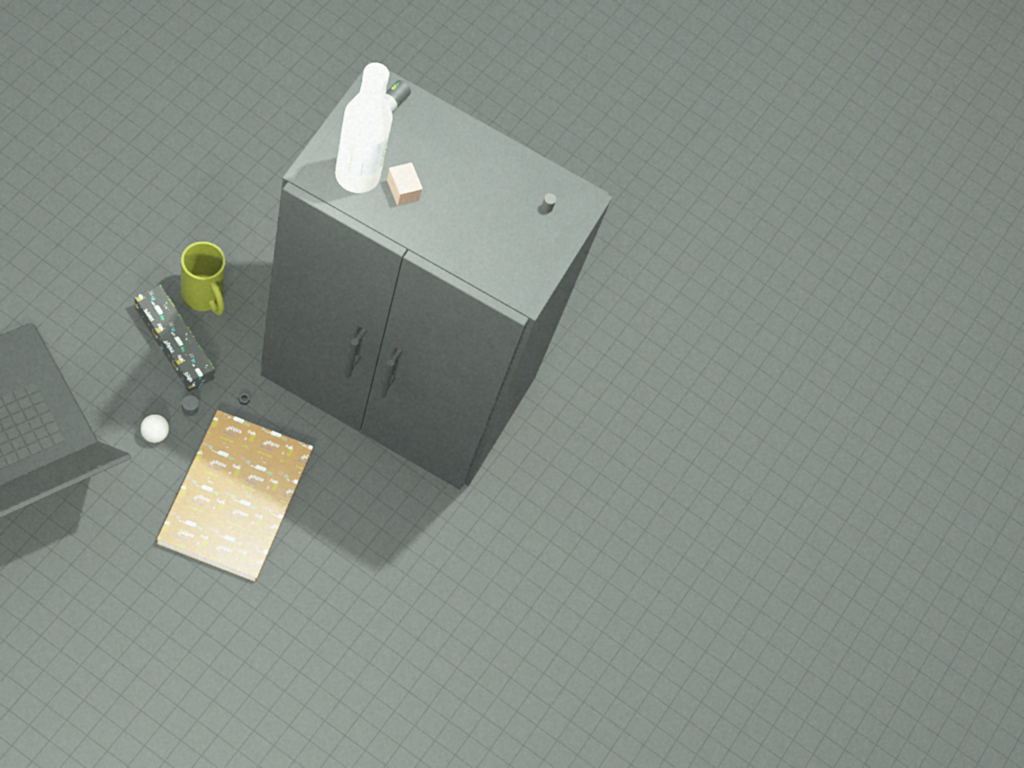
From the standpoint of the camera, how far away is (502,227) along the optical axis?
2443 mm

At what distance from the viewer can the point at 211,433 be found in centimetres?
283.7

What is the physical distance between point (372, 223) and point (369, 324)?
224 millimetres

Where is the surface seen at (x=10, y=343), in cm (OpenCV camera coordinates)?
(-78.9, -6.4, 285.0)

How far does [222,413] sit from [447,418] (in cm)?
38.9

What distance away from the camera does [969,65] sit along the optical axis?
345.6 centimetres

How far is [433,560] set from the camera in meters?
2.829

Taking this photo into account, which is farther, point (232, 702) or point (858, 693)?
point (858, 693)

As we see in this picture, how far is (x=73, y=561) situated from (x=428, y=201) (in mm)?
803

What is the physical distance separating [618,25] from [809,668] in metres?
1.245

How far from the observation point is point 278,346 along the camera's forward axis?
279.6cm

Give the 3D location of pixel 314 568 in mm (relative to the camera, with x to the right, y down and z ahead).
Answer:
(-304, 284, 2789)

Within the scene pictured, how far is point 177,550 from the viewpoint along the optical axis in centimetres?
276.3

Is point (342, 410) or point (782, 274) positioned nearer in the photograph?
point (342, 410)

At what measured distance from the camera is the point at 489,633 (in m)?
2.793

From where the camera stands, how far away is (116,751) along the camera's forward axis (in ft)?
8.584

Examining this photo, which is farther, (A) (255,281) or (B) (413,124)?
(A) (255,281)
